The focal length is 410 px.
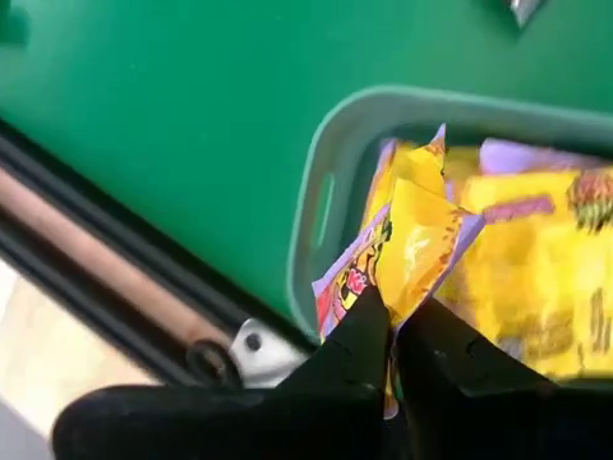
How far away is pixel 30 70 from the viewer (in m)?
0.286

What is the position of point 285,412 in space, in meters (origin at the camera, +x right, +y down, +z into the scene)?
(-0.002, 0.015, 0.035)

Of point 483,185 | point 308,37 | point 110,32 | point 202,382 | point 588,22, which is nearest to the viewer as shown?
point 483,185

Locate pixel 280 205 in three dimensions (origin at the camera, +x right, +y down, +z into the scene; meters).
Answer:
(-0.014, -0.014, 0.234)

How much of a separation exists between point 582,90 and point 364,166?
0.104m

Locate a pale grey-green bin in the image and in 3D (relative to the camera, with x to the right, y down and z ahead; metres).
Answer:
(345,139), at (0.017, -0.038, 0.173)

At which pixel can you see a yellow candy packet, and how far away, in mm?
[402,243], 89 mm

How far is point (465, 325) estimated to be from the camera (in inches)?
3.00

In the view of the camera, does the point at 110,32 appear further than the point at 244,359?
Yes

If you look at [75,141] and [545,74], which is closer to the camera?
[545,74]

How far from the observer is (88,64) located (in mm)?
269

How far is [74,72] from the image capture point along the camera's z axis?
0.273 meters

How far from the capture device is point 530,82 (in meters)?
0.184

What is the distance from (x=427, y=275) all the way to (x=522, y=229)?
0.274ft

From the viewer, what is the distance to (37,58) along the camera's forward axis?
0.926 feet

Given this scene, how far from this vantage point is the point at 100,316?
26.3 centimetres

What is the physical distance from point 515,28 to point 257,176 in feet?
0.488

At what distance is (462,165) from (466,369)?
0.112m

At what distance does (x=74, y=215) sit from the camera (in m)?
0.261
